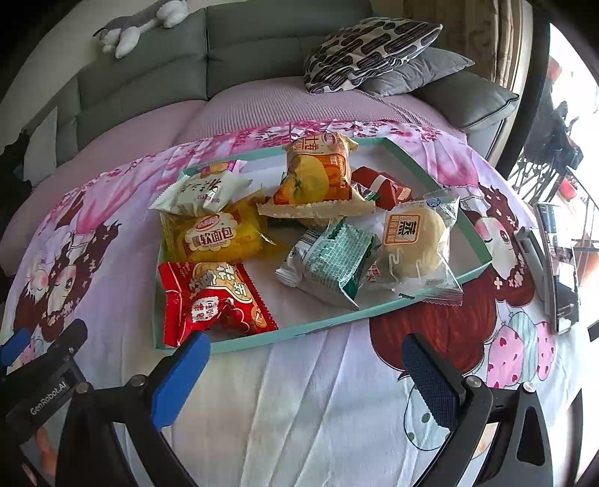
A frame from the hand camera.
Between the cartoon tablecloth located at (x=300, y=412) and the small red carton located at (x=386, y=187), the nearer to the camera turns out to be the cartoon tablecloth.
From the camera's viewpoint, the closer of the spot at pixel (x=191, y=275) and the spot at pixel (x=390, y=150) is the spot at pixel (x=191, y=275).
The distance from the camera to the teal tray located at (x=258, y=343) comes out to 142 mm.
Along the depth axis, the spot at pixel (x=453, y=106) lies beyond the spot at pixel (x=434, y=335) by 267 mm.
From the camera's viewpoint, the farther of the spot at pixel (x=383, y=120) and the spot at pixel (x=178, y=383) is the spot at pixel (x=383, y=120).
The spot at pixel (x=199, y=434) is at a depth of 119 mm.
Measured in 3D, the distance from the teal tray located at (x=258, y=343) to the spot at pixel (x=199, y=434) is 86 mm.
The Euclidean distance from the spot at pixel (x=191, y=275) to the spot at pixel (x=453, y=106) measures 722 mm.
